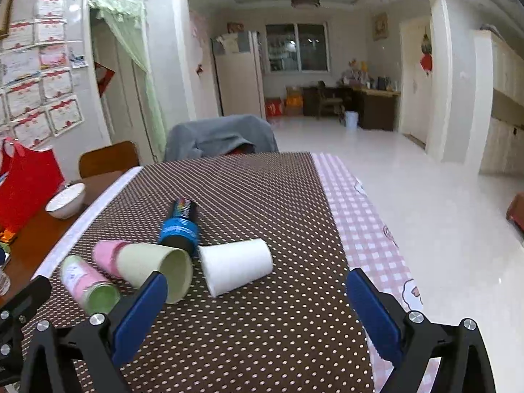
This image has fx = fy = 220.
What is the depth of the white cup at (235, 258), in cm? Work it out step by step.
Actual size ≈ 5.9 cm
Edge pixels: (230, 243), (244, 285)
Size in pixels = √((244 − 230)² + (285 − 243)²) = 44 px
Depth = focal length × actual size / size in pixels = 220 × 5.9 / 44 = 29.5 cm
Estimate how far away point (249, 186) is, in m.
0.538
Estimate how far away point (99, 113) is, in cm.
121.0
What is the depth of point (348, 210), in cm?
42.4
